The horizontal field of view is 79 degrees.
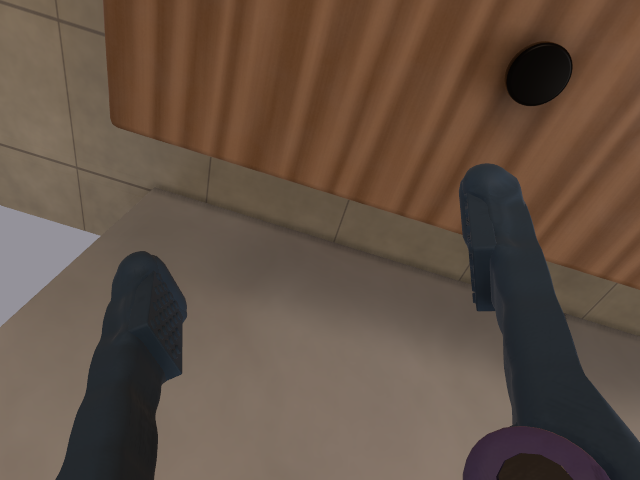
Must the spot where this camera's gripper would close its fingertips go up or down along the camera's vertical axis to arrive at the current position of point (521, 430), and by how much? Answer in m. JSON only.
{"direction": "down", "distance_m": 0.026}

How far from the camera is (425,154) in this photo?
0.48m

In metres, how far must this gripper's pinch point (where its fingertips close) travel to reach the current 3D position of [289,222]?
1.31

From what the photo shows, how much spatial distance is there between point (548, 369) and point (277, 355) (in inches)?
39.00

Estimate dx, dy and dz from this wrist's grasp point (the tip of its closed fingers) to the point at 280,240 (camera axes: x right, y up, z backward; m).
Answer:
(-0.139, -0.001, -1.250)

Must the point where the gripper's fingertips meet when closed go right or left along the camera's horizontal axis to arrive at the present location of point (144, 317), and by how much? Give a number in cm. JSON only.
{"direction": "left", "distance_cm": 4.5}

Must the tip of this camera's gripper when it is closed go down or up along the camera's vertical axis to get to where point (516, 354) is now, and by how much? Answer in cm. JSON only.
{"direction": "down", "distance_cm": 1.9}

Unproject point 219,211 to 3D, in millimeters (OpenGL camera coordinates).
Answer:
(-371, 105, -1428)

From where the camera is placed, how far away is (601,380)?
4.081ft

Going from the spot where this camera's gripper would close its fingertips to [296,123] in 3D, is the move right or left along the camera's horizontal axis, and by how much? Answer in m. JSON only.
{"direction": "left", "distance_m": 0.027}

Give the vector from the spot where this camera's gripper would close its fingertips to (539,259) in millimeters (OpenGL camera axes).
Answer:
(52, -3, 50)

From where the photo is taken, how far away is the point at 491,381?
1121 mm

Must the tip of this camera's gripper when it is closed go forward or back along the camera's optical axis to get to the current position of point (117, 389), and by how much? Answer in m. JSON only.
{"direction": "back", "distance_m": 0.047}

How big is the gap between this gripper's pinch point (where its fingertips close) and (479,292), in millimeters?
58

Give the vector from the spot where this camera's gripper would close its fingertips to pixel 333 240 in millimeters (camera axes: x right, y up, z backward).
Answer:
(54, -1, -1321)

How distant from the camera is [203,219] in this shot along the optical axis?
1367 millimetres

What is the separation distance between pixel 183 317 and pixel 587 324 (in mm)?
1726

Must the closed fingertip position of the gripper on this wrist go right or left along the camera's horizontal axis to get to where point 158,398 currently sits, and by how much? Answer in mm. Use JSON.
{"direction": "left", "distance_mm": 40}

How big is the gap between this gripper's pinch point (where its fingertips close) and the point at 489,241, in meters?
0.06

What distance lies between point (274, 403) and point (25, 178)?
53.58 inches
